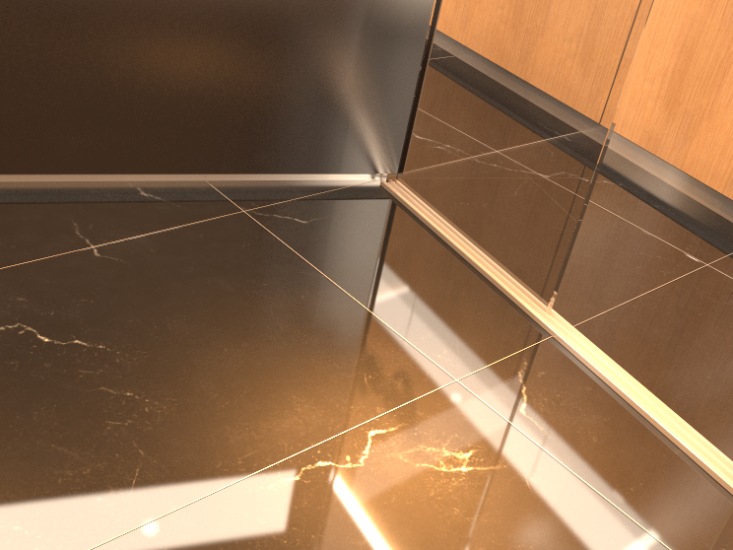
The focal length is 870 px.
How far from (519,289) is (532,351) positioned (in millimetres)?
296

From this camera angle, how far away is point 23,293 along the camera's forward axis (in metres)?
2.32

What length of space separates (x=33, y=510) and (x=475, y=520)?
0.93 metres

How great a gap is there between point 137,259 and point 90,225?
239 millimetres

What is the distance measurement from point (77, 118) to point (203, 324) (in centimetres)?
87

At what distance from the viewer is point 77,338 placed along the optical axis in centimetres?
221

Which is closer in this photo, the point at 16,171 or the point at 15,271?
the point at 15,271

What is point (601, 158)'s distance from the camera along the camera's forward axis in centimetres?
242

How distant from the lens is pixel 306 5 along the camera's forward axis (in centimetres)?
278

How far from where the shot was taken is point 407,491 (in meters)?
1.97

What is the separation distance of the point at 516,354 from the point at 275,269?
757 millimetres

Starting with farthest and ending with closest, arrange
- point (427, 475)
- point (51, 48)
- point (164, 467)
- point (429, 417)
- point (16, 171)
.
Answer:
point (16, 171), point (51, 48), point (429, 417), point (427, 475), point (164, 467)

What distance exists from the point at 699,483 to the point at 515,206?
3.17 ft

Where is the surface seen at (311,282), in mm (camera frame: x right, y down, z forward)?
(-165, 22, 2630)

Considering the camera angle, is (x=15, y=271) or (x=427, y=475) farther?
(x=15, y=271)

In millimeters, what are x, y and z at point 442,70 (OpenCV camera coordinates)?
(256, -688, 2937)

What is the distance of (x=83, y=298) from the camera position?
2354 millimetres

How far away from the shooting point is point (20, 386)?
6.63 feet

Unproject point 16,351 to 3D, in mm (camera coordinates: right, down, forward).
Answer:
(-864, 189, 2122)

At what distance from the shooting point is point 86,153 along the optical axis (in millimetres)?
2795

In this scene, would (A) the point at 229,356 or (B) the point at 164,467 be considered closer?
(B) the point at 164,467

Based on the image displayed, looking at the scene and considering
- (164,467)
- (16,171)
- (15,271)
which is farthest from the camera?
(16,171)

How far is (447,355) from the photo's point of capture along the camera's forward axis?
2.44m
